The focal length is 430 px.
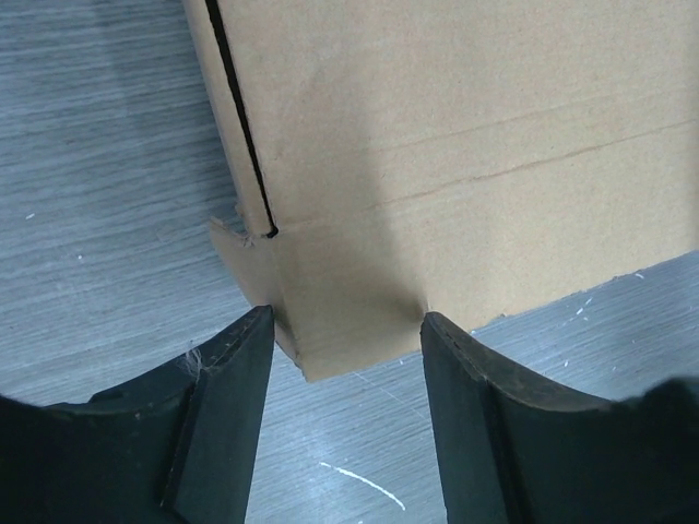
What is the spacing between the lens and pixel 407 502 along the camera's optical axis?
0.905ft

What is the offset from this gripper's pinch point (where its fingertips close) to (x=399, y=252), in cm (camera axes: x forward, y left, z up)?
(-1.3, -1.8, 2.1)

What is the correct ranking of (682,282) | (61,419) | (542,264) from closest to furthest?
(61,419), (542,264), (682,282)

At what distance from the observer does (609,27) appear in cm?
13.7

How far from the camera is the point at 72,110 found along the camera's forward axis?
0.501 ft

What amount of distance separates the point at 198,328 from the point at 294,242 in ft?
0.303

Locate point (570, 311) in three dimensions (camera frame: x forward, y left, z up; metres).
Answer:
(0.272, -0.141, -0.030)

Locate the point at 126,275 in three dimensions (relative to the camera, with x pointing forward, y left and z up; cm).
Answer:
(17.6, 9.2, -0.5)

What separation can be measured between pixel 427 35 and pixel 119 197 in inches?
5.01

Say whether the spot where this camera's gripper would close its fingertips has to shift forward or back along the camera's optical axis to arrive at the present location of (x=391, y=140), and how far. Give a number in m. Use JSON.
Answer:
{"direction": "back", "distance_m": 0.026}

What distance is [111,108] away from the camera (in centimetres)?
15.6

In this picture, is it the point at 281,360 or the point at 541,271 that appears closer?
the point at 541,271

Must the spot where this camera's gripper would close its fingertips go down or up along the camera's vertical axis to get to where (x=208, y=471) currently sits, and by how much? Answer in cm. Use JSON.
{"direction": "down", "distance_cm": 2.4}

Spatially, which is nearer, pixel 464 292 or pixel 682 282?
pixel 464 292

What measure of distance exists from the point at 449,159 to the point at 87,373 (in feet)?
0.564

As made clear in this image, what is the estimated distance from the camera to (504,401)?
0.230 feet

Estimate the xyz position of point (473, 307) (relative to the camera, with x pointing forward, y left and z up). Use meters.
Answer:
(0.153, -0.044, -0.015)

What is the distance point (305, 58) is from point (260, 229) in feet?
0.156

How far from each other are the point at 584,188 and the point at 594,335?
176mm

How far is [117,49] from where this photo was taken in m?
0.152

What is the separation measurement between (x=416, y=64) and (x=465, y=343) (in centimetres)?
7.8

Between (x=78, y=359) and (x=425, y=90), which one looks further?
(x=78, y=359)

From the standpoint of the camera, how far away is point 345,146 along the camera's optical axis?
0.395ft

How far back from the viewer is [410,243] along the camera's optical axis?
0.448 ft

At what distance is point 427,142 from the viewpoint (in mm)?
127

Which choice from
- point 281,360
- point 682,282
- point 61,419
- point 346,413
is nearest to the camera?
point 61,419

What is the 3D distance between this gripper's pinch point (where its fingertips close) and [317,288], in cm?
2.1
